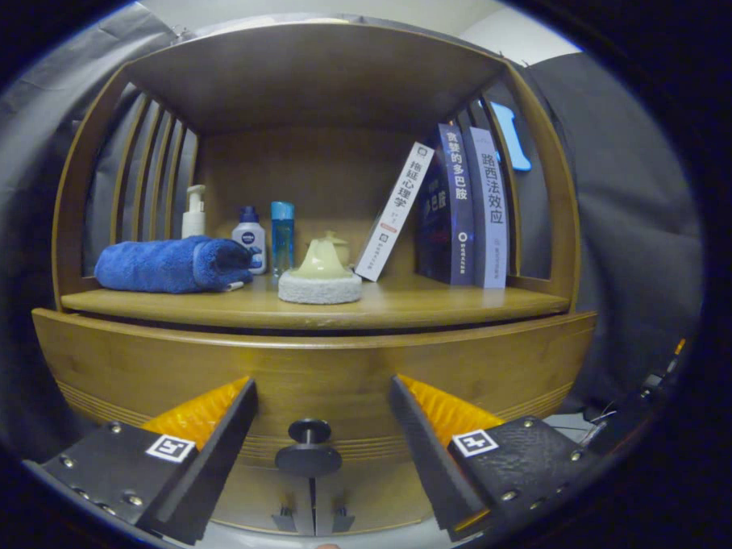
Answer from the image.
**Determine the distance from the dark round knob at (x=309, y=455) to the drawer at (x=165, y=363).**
That's roughly 11.0 cm.

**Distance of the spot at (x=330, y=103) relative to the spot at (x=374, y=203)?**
That's roughly 24.9 cm.

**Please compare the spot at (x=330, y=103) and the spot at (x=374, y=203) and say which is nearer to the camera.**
The spot at (x=330, y=103) is in front.

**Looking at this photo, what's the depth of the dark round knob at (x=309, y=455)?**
The depth is 10.1 cm.

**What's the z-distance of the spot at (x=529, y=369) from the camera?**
Close to 17.8 cm.

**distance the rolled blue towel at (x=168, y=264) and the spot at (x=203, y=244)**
About 4.2 cm.

